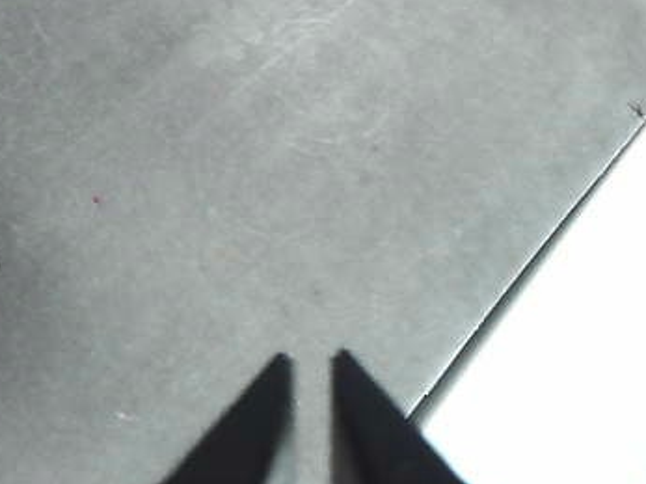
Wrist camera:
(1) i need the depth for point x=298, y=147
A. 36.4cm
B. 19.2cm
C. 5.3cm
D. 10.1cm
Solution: A. 36.4cm
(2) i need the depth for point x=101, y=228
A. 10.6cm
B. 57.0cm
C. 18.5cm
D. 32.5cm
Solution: D. 32.5cm
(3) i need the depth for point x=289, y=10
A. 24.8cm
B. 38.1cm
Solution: B. 38.1cm
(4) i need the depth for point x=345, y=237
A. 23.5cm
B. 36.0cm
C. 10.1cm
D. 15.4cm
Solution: B. 36.0cm
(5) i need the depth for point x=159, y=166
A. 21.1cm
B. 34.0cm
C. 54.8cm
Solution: B. 34.0cm
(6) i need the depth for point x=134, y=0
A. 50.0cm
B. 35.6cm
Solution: B. 35.6cm
